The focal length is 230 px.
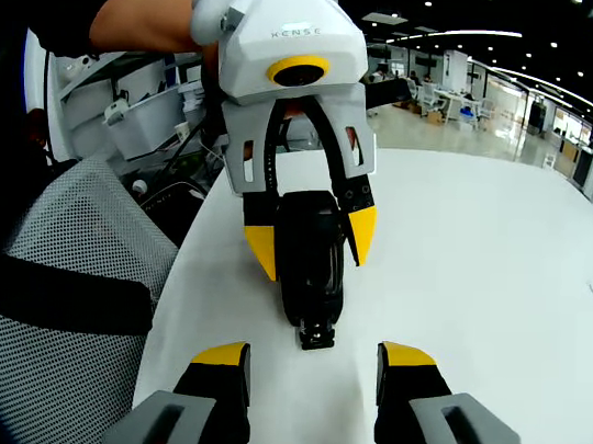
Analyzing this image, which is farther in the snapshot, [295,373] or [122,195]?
[122,195]

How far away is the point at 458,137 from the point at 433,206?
382.3 cm

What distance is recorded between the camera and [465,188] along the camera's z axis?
33.2 centimetres

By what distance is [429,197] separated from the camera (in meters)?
0.311

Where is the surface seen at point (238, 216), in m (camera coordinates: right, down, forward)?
(-0.078, -0.008, 0.309)

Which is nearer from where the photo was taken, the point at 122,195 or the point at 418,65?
the point at 122,195

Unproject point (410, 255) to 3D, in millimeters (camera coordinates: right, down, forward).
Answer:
(118, 35, 220)

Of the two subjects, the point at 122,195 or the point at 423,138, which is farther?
the point at 423,138

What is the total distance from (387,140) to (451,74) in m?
3.563

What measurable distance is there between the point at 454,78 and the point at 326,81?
6.102 meters

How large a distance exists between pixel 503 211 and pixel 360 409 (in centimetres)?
36.0

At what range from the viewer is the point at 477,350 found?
0.124 metres

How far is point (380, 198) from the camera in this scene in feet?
1.042

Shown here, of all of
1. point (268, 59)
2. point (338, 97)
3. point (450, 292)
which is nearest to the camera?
point (268, 59)

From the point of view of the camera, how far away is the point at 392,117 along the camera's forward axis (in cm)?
365.2

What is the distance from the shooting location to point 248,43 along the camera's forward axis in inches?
2.83

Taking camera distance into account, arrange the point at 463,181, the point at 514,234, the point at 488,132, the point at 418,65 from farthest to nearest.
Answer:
the point at 418,65, the point at 488,132, the point at 463,181, the point at 514,234

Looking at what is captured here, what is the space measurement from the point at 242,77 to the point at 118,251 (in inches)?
8.76

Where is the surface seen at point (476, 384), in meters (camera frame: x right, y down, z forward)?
(0.133, 0.123, 0.102)

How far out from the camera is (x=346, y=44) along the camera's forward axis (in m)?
0.076

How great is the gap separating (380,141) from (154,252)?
2.937 metres

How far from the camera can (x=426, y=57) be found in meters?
3.871

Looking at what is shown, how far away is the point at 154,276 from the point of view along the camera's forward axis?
0.760ft
